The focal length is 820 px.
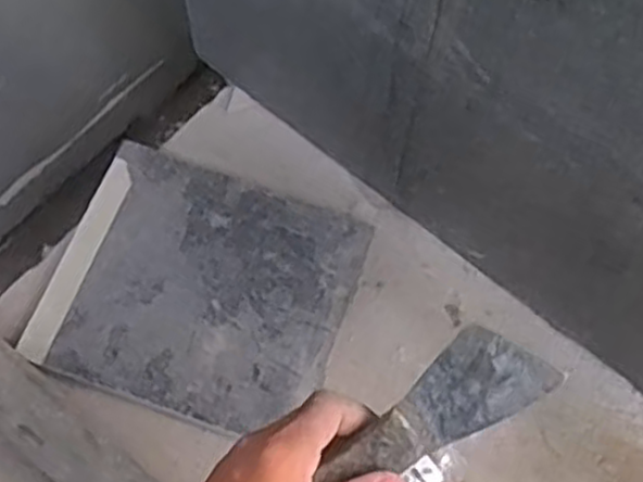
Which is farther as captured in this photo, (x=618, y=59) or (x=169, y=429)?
(x=169, y=429)

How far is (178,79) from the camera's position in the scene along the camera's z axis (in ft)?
3.90

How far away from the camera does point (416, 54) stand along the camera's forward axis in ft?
1.77

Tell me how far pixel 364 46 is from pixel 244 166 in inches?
8.44

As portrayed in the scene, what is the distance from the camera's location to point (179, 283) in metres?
0.68

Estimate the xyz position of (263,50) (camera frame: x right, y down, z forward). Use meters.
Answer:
(-0.050, -0.164, 0.702)

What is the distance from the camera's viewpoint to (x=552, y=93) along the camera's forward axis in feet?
1.57

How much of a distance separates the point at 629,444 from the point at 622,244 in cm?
20.3

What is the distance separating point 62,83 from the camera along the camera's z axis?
1.01 meters

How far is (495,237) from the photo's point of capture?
65.2 centimetres

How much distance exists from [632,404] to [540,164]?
25.3 centimetres

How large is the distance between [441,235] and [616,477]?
241 mm

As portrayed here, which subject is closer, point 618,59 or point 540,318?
point 618,59

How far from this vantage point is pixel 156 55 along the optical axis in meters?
1.12

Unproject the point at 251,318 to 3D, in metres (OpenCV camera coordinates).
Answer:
(-0.057, 0.064, 0.670)

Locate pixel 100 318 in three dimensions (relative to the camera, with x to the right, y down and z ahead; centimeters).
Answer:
(-18.0, 6.3, 66.7)

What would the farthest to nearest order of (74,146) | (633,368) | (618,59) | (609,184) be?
(74,146) → (633,368) → (609,184) → (618,59)

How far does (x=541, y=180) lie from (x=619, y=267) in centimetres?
8.7

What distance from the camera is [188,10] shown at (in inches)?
28.25

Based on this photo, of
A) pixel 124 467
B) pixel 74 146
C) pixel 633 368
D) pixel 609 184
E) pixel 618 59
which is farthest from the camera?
pixel 74 146

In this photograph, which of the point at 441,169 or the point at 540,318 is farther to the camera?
the point at 540,318

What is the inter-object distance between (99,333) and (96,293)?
3.5 cm

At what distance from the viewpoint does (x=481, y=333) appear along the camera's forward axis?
0.38 metres
